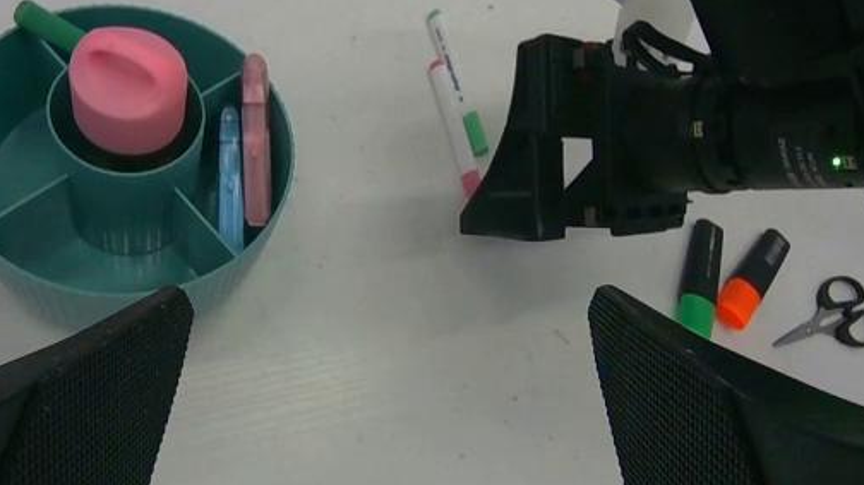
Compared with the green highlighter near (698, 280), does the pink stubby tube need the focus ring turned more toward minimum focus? yes
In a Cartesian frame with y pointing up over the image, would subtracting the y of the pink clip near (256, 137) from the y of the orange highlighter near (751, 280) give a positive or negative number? negative
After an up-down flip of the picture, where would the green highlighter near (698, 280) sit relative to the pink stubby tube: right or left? right
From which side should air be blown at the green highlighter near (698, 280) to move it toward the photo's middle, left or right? right
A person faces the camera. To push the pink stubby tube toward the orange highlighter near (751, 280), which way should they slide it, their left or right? left
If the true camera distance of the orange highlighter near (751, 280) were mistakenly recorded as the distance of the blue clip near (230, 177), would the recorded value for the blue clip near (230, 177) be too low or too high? too high
